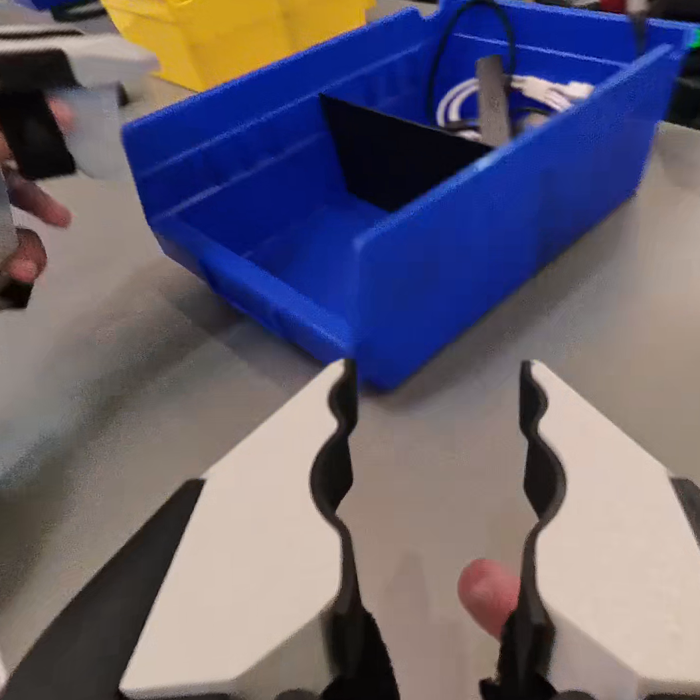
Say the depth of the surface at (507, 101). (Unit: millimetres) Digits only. 399
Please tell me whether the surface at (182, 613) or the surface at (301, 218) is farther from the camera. surface at (301, 218)
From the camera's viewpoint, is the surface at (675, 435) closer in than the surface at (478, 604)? no
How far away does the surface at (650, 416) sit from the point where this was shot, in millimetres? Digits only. 244
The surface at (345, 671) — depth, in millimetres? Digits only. 73
